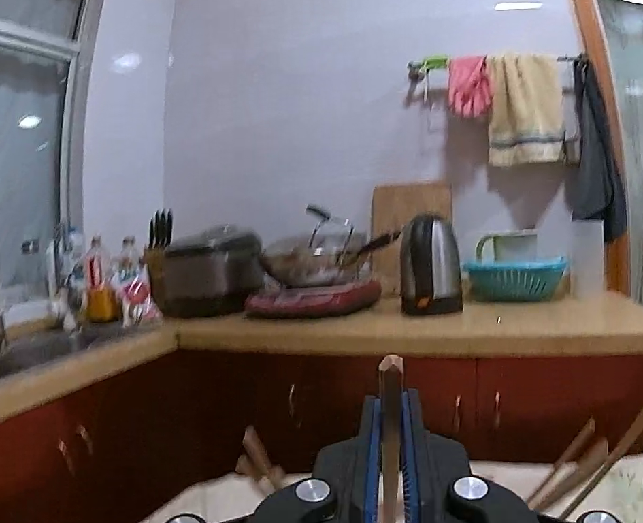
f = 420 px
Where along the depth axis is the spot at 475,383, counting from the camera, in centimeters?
72.0 cm
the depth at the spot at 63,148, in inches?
53.5 in
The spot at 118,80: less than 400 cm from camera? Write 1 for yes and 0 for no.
1
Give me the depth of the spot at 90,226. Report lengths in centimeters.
136.9 cm
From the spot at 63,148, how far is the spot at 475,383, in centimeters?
160.5 cm
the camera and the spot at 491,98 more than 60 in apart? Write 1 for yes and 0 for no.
0
